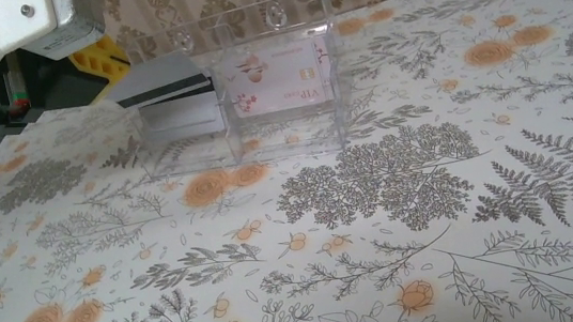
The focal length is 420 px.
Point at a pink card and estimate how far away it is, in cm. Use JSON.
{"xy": [276, 78], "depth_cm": 35.9}
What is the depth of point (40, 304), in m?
0.344
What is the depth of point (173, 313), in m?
0.293
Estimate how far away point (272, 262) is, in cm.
29.6
